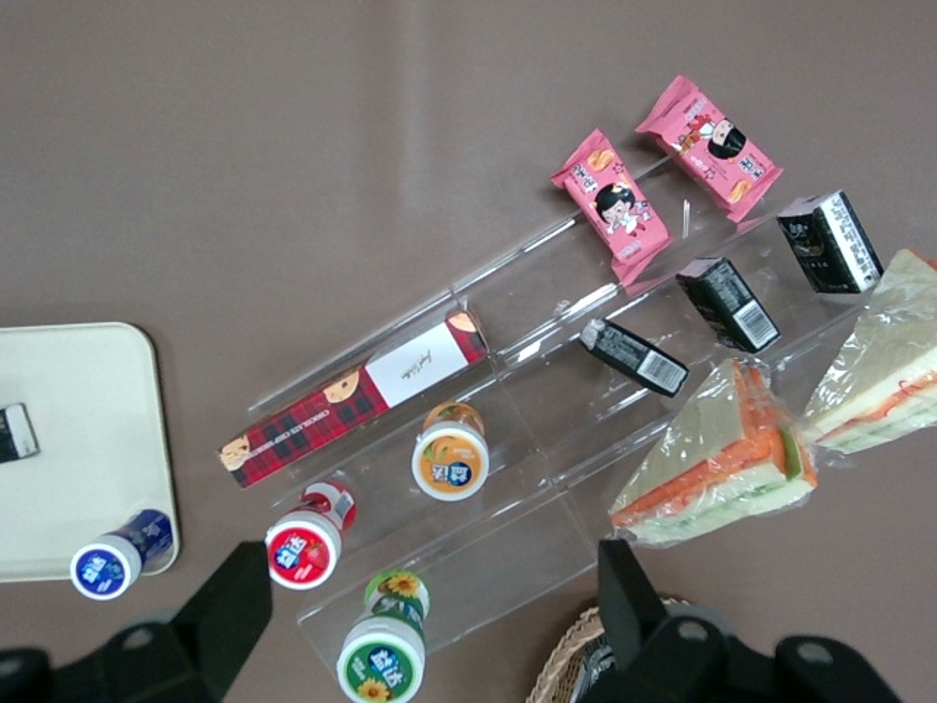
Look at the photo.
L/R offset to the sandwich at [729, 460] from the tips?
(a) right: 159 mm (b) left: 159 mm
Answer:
a
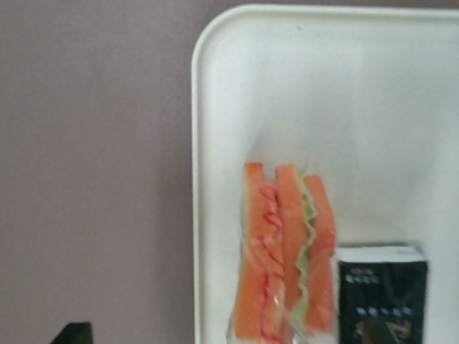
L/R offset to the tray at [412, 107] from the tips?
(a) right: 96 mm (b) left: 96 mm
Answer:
a
